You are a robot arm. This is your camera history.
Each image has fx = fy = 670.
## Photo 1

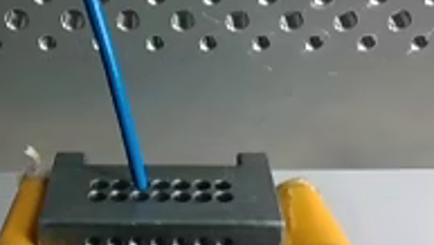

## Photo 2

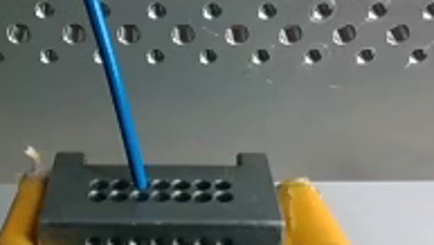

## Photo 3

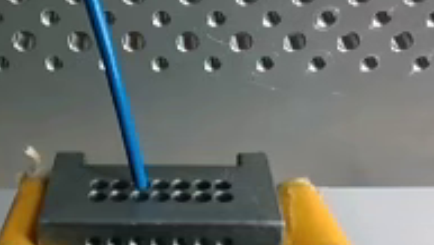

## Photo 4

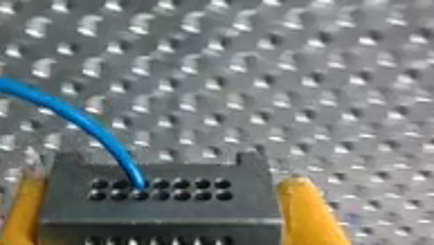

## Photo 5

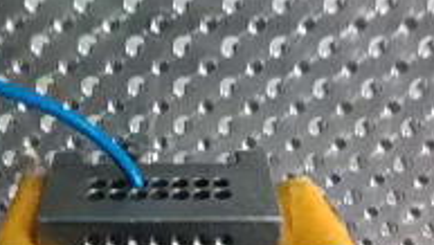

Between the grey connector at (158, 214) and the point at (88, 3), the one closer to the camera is the grey connector at (158, 214).
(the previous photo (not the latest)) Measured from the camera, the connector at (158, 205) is 116 millimeters away.
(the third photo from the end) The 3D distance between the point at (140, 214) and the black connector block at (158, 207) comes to 4 millimeters.
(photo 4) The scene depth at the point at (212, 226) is 114 millimeters.
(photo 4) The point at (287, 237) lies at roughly 119 millimeters from the camera.
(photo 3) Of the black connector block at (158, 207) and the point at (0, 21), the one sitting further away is the point at (0, 21).
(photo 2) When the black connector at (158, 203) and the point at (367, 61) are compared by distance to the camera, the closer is the black connector at (158, 203).
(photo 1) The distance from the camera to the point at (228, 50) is 258 millimeters.
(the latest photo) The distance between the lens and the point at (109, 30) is 277 millimeters.
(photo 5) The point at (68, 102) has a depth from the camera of 298 millimeters.
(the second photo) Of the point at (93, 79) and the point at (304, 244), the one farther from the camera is the point at (93, 79).
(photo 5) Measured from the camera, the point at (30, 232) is 118 millimeters away.
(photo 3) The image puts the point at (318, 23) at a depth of 252 millimeters.
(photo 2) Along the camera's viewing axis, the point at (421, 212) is 653 millimeters out.
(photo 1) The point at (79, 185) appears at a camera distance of 123 millimeters.
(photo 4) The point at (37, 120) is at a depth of 285 millimeters.
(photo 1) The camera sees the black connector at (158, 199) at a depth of 122 millimeters.
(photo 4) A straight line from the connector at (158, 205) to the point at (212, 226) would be 10 millimeters long.
